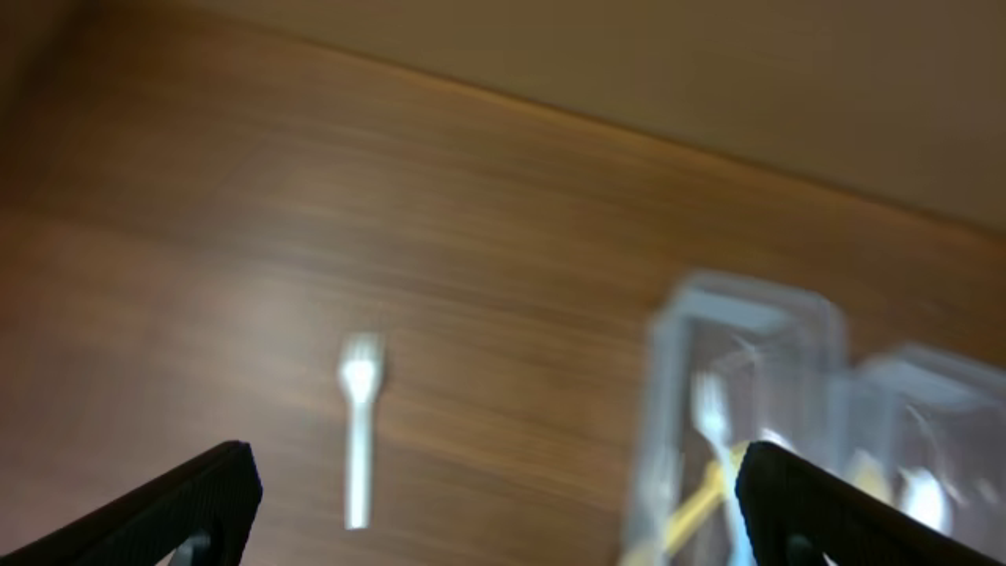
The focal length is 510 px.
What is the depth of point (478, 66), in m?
0.549
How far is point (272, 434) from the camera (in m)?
0.449
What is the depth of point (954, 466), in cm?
47.0
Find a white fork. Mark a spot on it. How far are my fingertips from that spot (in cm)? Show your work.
Where the fingertips would meet: pixel (498, 464), depth ≈ 9.5 cm
White fork: pixel (362, 368), depth ≈ 45.8 cm
Ahead = object depth − fingertip depth = 45.8 − 9.5 = 36.3 cm
Right of the fingertips ≈ -12.6 cm
Down from the fingertips ≈ 4.3 cm
Straight-line distance = √(ahead² + right² + down²) = √(36.3² + (-12.6)² + 4.3²) = 38.7 cm
